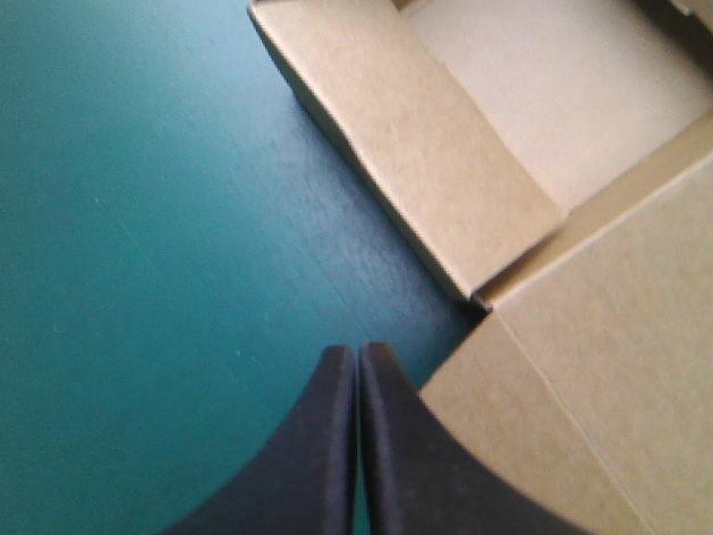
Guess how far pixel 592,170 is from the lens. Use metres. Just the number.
0.333
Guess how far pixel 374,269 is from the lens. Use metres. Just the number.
0.339
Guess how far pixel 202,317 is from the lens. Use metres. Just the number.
0.339
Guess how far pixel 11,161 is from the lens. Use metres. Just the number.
0.352
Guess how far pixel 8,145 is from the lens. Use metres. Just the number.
0.353
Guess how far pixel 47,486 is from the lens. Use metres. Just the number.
0.336
